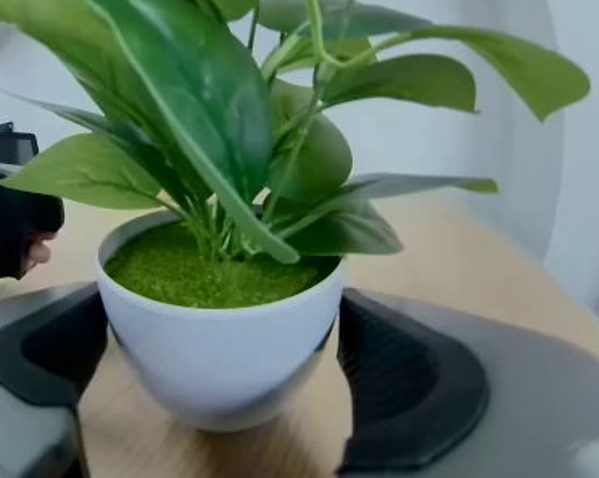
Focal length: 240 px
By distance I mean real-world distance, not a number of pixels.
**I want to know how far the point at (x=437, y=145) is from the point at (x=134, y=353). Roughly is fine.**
About 89cm.

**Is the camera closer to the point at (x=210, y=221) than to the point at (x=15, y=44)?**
Yep.

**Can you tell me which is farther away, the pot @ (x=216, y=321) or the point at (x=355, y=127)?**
The point at (x=355, y=127).

